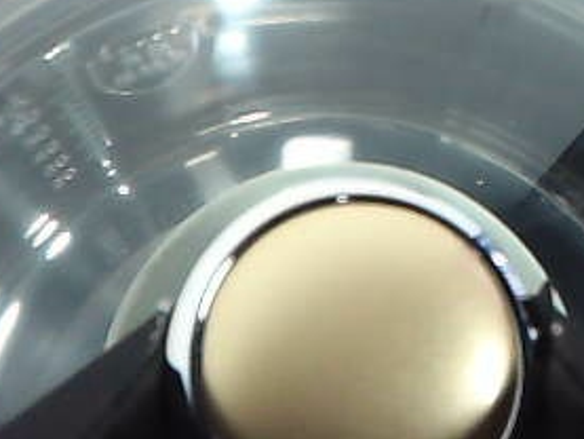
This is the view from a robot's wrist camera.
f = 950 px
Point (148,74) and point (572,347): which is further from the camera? point (148,74)
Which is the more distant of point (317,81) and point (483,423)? point (317,81)
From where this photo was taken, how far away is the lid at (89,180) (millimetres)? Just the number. 224
